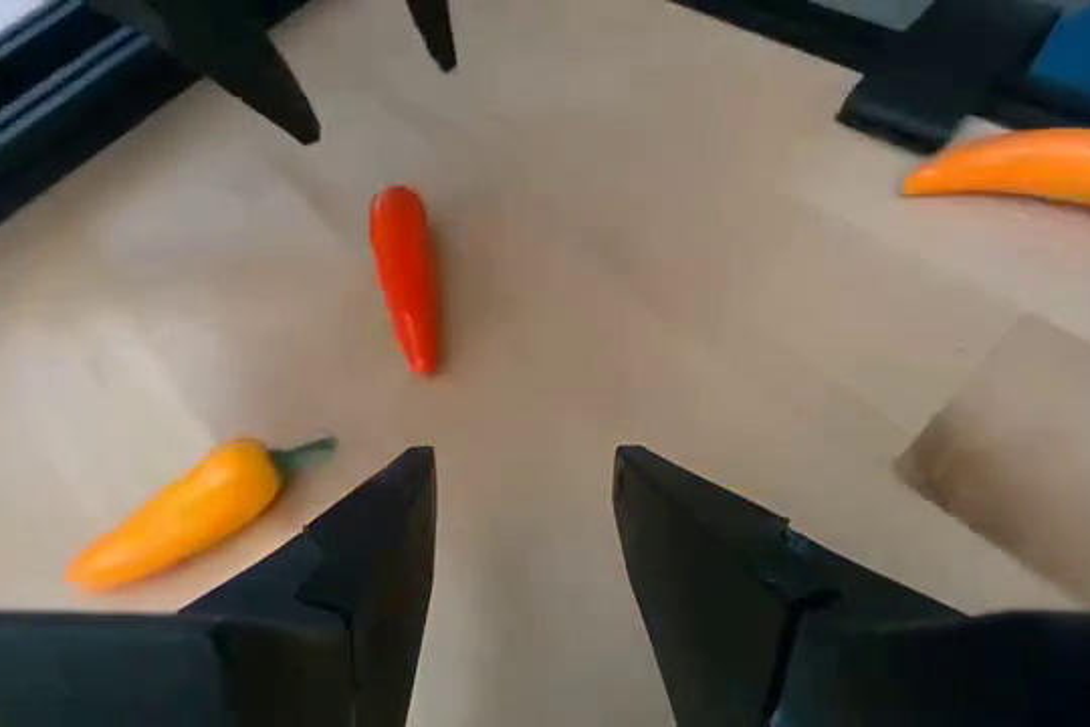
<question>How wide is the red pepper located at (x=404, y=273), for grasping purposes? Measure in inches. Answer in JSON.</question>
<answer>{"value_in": 0.6}</answer>
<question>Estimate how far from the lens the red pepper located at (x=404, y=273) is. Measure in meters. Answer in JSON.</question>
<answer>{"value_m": 0.158}</answer>
